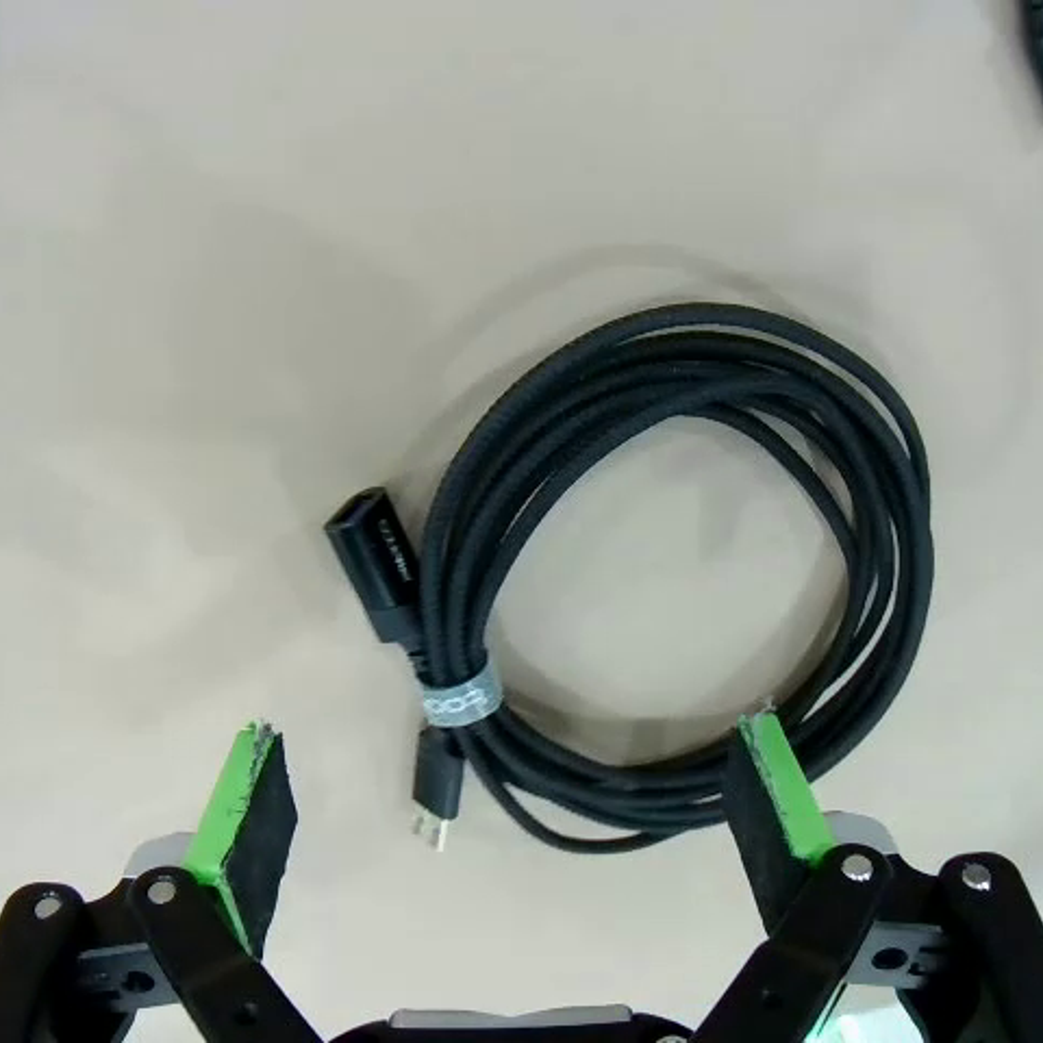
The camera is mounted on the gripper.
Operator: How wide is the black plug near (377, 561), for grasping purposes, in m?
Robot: 0.014
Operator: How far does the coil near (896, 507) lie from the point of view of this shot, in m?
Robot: 0.175
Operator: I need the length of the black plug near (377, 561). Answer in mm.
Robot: 38
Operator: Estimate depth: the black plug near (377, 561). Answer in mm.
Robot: 160
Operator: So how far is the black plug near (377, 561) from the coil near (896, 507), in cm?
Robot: 12.2
